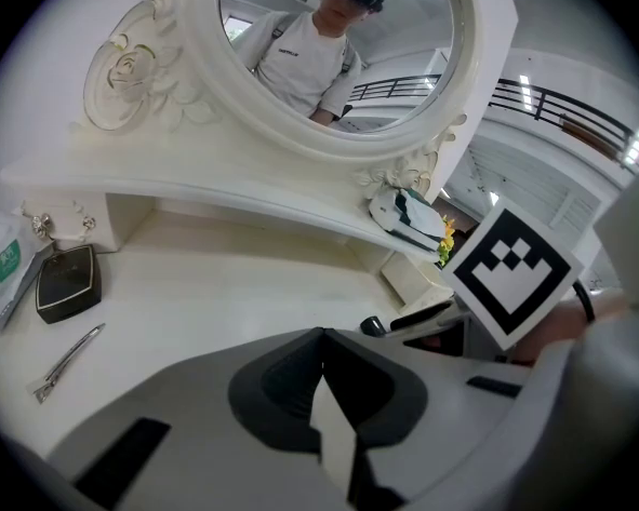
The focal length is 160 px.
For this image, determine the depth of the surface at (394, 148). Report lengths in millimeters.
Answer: Approximately 242 mm
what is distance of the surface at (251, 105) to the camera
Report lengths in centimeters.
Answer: Approximately 14.6 cm
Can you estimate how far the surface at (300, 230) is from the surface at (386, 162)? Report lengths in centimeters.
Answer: Approximately 21.3 cm
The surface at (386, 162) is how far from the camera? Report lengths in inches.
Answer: Approximately 10.7 in
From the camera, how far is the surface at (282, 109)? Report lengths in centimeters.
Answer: Approximately 16.2 cm
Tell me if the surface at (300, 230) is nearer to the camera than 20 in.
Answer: Yes
